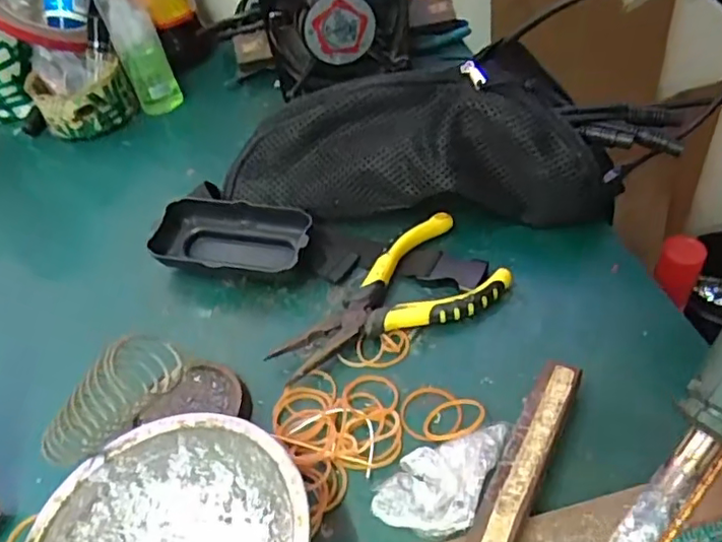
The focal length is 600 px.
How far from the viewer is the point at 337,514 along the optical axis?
0.297m

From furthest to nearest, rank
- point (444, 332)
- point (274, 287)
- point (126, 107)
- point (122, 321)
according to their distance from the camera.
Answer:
1. point (122, 321)
2. point (126, 107)
3. point (274, 287)
4. point (444, 332)

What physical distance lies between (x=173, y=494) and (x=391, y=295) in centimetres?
17.2

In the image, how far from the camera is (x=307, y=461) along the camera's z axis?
311 millimetres

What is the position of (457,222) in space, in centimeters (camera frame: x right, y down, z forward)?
(6.7, -3.3, 41.3)

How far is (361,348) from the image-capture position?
1.177 feet

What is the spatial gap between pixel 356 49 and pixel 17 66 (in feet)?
0.997

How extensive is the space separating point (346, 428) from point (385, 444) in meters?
0.023

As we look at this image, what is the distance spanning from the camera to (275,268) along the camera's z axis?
421 mm

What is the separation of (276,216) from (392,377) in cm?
14.4

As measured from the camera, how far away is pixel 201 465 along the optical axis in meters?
0.306

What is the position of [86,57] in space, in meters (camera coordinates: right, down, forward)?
(-0.230, -0.179, 0.528)

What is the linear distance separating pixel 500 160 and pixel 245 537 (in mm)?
263

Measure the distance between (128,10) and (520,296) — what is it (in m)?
0.399

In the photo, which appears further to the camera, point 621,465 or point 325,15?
point 325,15

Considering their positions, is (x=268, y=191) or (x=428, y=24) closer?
(x=268, y=191)

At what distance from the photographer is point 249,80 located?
567 mm

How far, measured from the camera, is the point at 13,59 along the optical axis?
1.816 ft

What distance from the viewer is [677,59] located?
84.0cm

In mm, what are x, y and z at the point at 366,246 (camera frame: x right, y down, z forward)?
(4, -17, 416)

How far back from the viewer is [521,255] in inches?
15.58

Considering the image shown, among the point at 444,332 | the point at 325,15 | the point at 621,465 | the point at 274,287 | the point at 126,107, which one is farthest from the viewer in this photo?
the point at 126,107

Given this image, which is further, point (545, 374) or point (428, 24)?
point (428, 24)
